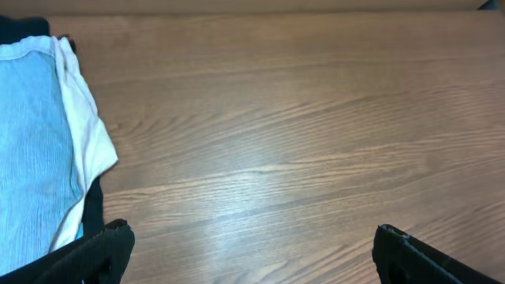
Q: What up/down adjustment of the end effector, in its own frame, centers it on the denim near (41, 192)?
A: The TCP, moving up or down in gripper coordinates to center on the denim near (41, 192), needs to go 5.2 in down.
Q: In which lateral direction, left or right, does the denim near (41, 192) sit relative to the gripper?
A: The denim near (41, 192) lies to the gripper's left.
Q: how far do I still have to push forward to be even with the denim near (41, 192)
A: Along where the gripper points, the separation between its tips and the denim near (41, 192) is 7.7 in.
